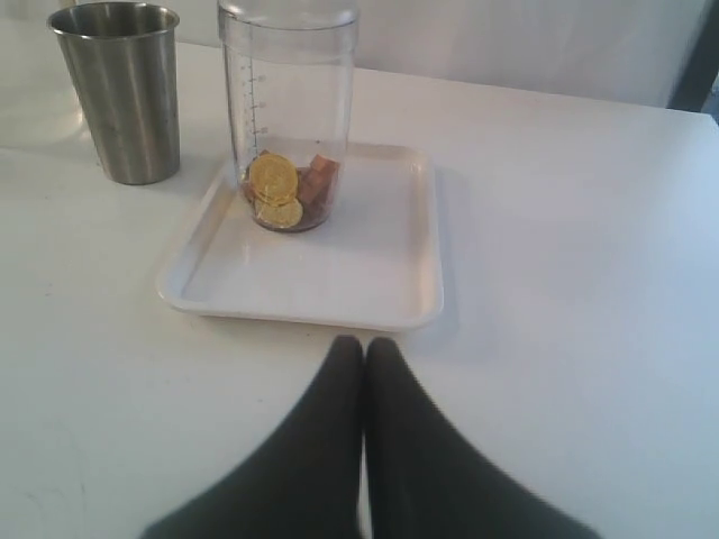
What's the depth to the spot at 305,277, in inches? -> It's roughly 14.7 inches from the lens.
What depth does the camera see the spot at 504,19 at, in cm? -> 66.1 centimeters or so.
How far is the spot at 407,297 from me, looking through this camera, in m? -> Somewhere near 0.364 meters.
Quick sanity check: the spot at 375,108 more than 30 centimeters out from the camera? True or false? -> True
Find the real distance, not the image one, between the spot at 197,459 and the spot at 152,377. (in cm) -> ~5.9 centimeters
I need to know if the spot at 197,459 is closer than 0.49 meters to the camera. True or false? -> True
